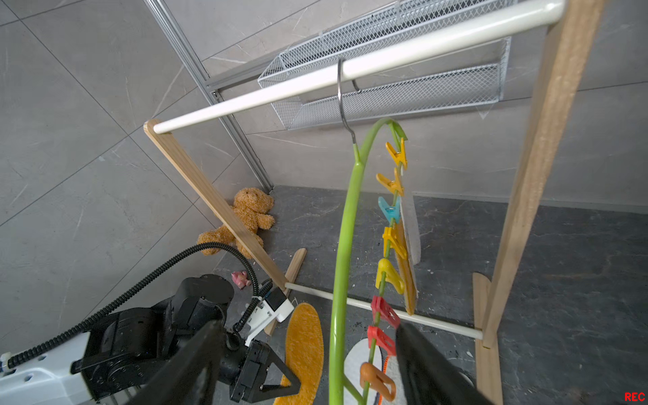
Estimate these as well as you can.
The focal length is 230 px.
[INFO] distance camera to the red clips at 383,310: 23.9 cm.
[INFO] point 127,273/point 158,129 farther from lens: Point 127,273.
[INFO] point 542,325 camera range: 37.3 cm.
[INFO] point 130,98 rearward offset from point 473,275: 15.7 cm.
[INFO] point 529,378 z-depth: 34.0 cm.
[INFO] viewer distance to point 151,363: 26.9 cm.
